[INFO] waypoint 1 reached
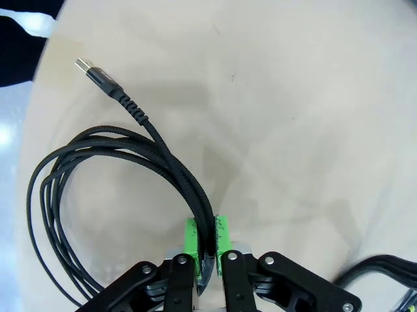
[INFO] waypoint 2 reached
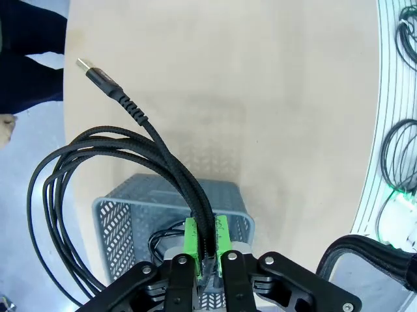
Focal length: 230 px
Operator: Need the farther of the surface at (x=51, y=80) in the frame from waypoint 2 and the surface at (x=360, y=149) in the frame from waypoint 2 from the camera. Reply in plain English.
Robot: The farther one is the surface at (x=51, y=80) in the frame from waypoint 2.
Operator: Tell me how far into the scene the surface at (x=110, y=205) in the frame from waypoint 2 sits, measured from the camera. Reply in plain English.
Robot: The surface at (x=110, y=205) in the frame from waypoint 2 sits about 34.1 cm away.
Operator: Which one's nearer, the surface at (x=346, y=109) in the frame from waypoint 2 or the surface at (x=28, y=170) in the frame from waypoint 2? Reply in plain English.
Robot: Going with the surface at (x=346, y=109) in the frame from waypoint 2.
